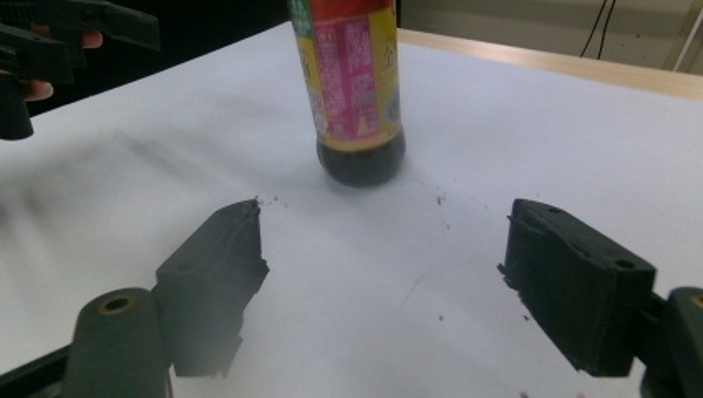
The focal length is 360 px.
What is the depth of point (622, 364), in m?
0.070
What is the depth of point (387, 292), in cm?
19.5
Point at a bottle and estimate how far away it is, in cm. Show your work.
Location: (355, 92)
Opposite edges: (308, 94), (399, 88)
Size in pixels = sqrt((399 - 308)**2 + (94 - 88)**2) = 91 px
Actual size ~ 5.7 cm
Depth = focal length * actual size / size in pixels = 360 * 5.7 / 91 = 22.5 cm
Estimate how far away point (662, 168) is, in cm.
24.2
